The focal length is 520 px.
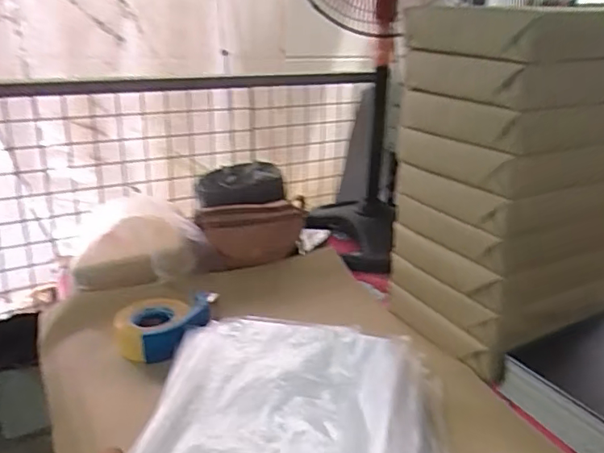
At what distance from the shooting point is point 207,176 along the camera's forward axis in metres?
1.30

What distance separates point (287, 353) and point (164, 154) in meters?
0.68

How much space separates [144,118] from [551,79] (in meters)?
0.87

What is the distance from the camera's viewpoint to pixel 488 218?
29.44 inches

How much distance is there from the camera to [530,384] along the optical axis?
0.77 m

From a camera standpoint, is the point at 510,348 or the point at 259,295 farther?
the point at 259,295

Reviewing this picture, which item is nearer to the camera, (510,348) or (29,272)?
(510,348)

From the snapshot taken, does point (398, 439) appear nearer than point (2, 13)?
Yes

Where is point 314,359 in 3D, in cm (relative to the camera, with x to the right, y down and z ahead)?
(1.9, 19.4, 76.6)

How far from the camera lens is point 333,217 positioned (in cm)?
133.9

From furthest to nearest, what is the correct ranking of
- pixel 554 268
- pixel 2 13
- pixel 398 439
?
1. pixel 2 13
2. pixel 554 268
3. pixel 398 439

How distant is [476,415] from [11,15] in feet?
5.96

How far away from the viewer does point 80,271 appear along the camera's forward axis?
976 mm

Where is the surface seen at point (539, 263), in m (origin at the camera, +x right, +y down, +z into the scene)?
(0.371, 0.058, 0.807)

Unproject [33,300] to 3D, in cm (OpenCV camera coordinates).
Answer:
(-59.8, 16.4, 119.1)

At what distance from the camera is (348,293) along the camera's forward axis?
3.614ft

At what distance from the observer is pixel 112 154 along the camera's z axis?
1.22 m

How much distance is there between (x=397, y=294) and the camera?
40.30 inches

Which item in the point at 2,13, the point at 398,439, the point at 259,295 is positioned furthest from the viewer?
the point at 2,13

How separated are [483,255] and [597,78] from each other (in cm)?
29.6

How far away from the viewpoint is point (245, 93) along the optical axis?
131.1 centimetres

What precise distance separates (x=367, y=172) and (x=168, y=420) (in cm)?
102.3

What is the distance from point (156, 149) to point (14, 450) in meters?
0.77
